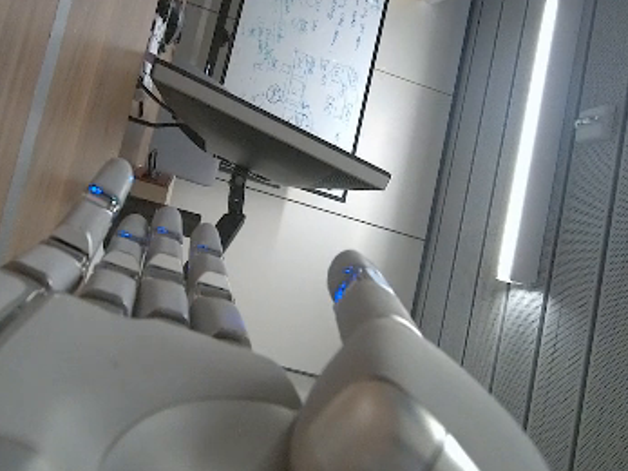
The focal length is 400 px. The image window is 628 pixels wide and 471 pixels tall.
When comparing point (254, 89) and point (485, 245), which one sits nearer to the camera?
point (254, 89)

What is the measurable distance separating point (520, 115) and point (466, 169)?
361 mm

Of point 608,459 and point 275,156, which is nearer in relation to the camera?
point 275,156

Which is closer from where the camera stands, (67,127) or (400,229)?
(67,127)

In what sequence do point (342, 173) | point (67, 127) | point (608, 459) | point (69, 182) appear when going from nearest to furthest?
point (67, 127), point (69, 182), point (342, 173), point (608, 459)

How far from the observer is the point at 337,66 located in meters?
2.02

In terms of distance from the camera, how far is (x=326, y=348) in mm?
2363

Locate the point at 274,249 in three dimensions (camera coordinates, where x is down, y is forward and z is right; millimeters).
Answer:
(71, 2281, -240)

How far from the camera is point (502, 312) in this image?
193.5cm

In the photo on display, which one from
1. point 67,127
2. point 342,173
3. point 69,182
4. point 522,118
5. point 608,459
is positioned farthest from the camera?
point 522,118

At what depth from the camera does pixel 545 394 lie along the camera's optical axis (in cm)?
168.2

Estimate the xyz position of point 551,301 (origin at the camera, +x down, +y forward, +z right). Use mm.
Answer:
(233, 1740, 892)

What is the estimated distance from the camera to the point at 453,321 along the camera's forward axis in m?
2.21

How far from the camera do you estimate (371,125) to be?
2.43 metres

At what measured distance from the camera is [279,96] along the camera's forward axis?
6.386ft

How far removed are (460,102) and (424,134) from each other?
0.26m

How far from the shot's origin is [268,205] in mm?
2270

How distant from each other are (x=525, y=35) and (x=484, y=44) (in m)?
0.31

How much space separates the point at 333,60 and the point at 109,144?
1.77m

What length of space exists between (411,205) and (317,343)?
3.058ft

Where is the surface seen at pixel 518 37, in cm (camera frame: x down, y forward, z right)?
(-91.9, 217.9, 99.4)

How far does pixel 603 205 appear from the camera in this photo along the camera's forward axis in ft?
5.32

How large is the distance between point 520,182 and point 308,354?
4.307 ft
